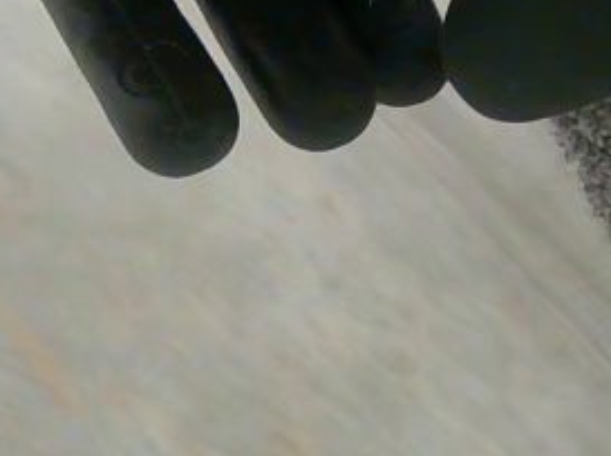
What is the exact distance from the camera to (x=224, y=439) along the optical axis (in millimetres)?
708

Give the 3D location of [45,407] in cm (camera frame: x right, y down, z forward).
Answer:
(-19.9, 13.8, 72.2)

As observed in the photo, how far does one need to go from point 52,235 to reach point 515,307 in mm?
382

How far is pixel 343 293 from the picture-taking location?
72.1 centimetres

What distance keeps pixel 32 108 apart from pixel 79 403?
0.814 ft

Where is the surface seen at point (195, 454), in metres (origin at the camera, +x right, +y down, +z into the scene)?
(-0.082, 0.174, 0.707)

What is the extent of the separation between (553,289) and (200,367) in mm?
291

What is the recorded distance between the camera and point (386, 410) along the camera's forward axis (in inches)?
27.67

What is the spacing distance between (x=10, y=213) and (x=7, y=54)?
0.140 m

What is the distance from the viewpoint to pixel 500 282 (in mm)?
715

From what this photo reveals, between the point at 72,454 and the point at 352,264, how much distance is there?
10.21 inches

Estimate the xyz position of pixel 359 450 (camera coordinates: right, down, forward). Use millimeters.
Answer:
(43, 173, 699)

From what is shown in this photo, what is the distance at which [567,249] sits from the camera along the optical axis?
0.715 meters

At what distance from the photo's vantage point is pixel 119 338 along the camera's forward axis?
0.727 m

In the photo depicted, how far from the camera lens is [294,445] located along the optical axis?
703mm

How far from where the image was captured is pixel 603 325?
0.702m

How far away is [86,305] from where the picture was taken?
73.4 cm

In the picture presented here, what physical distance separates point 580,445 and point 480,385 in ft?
0.302
